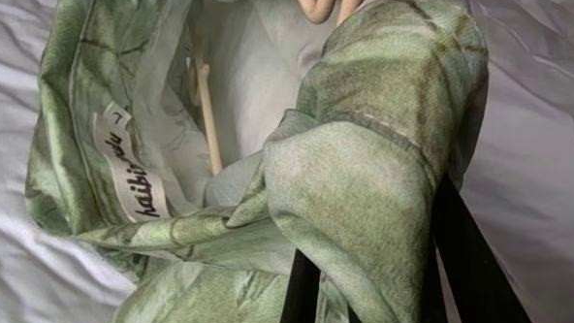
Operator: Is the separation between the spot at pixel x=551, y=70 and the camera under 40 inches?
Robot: No.
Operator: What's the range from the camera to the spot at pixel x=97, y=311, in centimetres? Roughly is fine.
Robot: 47 centimetres.
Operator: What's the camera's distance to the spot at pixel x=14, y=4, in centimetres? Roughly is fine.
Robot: 74 centimetres.
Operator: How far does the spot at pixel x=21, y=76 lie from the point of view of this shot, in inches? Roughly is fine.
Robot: 25 inches.
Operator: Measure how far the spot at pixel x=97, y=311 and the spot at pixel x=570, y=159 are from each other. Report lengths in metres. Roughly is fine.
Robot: 0.97 metres.
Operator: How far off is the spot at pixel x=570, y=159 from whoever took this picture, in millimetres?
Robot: 1152 millimetres.
